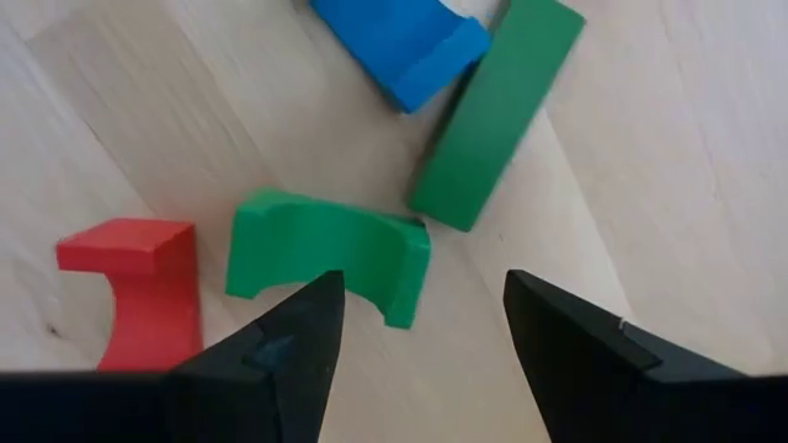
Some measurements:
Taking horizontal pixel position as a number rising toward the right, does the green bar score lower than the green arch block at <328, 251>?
no
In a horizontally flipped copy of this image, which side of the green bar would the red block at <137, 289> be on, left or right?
right
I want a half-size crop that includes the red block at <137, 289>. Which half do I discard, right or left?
right
